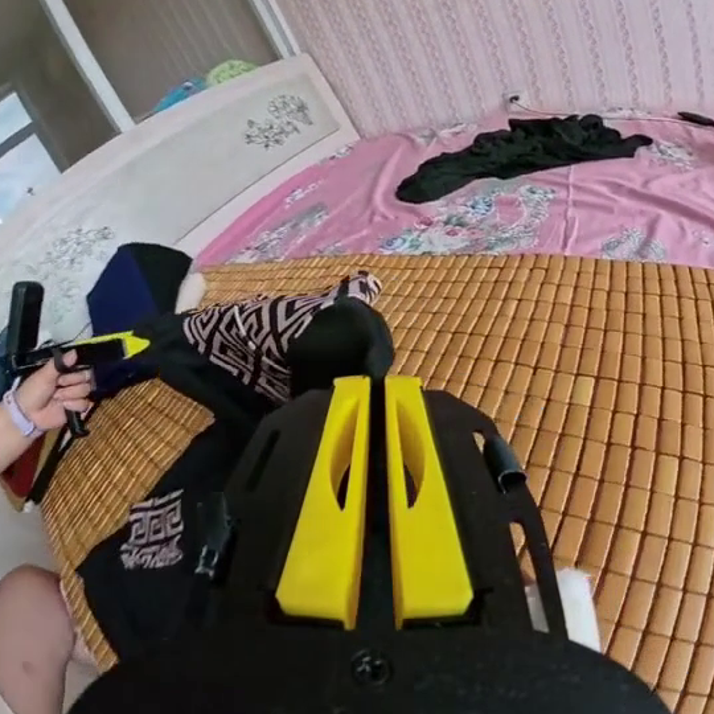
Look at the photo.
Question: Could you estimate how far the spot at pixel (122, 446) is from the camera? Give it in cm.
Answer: The camera is 69.8 cm from the spot at pixel (122, 446).

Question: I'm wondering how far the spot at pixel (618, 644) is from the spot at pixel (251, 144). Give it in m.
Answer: It's about 1.908 m.

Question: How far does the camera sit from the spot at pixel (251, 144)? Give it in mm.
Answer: Somewhere near 1505 mm.

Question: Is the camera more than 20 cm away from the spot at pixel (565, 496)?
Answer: yes

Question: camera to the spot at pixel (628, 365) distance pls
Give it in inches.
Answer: About 15.1 in from the camera.

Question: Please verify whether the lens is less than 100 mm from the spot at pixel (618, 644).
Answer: no

